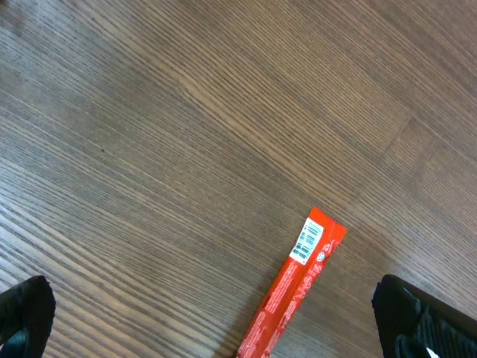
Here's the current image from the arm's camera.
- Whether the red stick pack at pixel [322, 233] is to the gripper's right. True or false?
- true
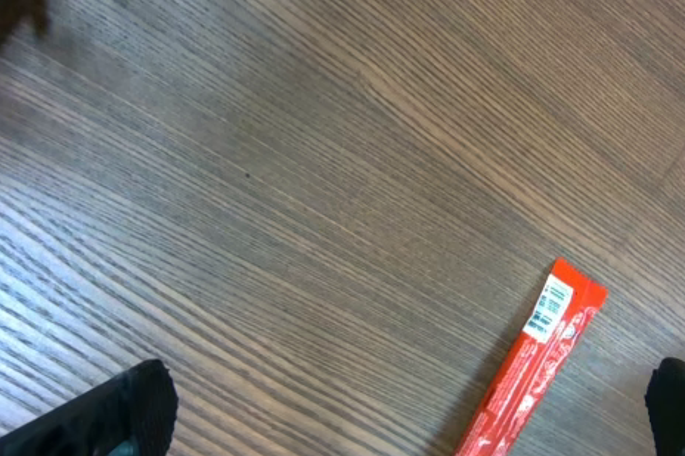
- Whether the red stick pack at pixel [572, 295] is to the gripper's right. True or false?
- true
